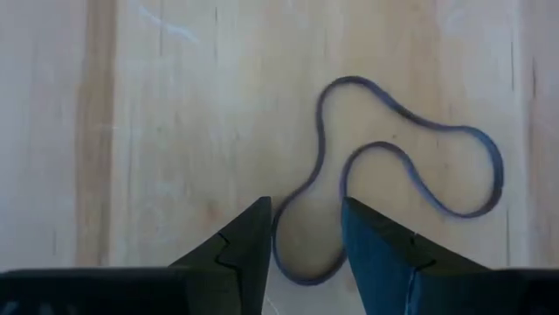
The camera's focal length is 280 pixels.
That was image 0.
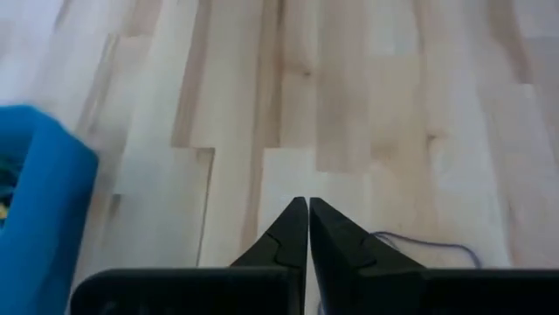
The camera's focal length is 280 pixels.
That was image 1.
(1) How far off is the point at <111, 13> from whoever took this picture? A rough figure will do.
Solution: 32 cm
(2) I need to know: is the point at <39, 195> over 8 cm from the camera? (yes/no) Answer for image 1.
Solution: yes
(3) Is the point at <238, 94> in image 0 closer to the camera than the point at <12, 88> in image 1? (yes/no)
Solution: yes
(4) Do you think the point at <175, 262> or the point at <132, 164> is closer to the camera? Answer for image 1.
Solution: the point at <175, 262>
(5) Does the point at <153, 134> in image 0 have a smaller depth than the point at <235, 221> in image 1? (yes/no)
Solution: yes
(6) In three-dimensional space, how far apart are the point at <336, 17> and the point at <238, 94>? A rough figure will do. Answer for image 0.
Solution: 5 cm
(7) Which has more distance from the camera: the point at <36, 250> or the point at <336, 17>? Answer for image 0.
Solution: the point at <336, 17>
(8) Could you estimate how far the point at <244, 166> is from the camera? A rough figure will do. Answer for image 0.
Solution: 11 cm
